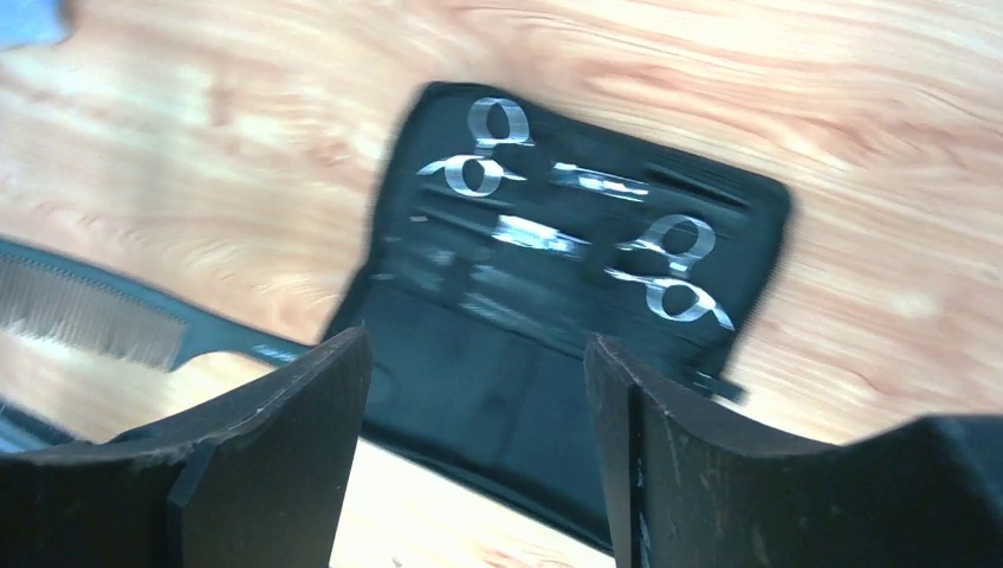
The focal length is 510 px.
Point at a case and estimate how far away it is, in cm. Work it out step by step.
Pixel: (481, 304)
Endpoints: (488, 493), (616, 133)
Size in pixels = sqrt((616 - 488)**2 + (493 - 133)**2) = 382 px
Actual size ~ 22.0 cm
Depth = focal length * actual size / size in pixels = 510 * 22.0 / 382 = 29.4 cm
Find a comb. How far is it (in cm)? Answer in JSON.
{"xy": [75, 304], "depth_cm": 38.6}
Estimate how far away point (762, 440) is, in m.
0.07
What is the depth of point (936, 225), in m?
0.25
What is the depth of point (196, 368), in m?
0.36
